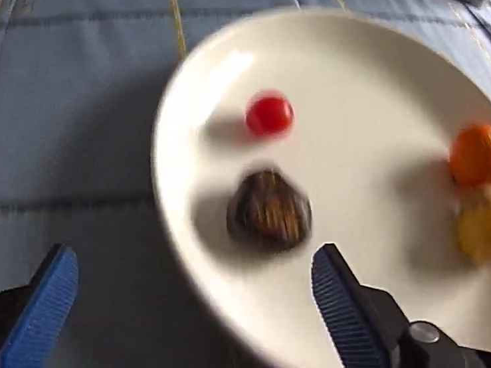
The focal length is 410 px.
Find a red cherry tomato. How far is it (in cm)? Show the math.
Location: (270, 113)
Edge pixels: (246, 125), (291, 106)
Size in pixels = sqrt((291 - 246)^2 + (125 - 106)^2) = 49 px
Real size ≈ 2.8 cm
Depth = focal length * real size / size in pixels = 410 * 2.8 / 49 = 23.4 cm
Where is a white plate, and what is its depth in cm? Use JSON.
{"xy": [339, 50], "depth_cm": 28.3}
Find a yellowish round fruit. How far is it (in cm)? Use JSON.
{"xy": [489, 222], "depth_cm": 18.3}
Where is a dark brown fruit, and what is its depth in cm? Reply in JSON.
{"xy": [270, 219], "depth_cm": 18.9}
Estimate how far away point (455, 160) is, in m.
0.225
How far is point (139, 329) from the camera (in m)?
0.187
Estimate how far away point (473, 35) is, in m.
0.353
